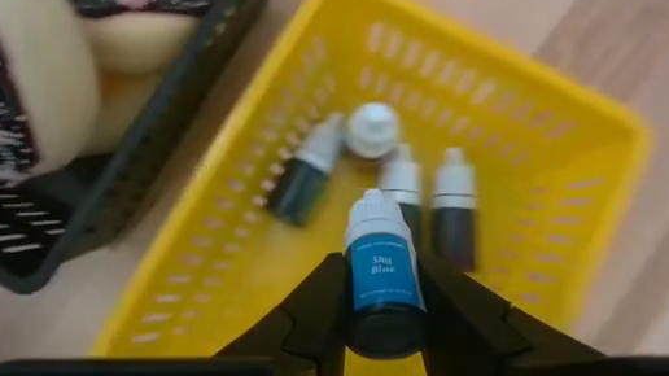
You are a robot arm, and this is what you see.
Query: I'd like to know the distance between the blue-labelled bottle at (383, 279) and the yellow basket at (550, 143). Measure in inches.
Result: 4 in
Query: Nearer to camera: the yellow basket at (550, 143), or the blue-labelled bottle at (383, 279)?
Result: The blue-labelled bottle is nearer the lens.
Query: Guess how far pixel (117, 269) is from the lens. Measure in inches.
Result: Roughly 7 in.
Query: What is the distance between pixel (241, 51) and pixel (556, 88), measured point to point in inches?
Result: Estimated: 5 in.
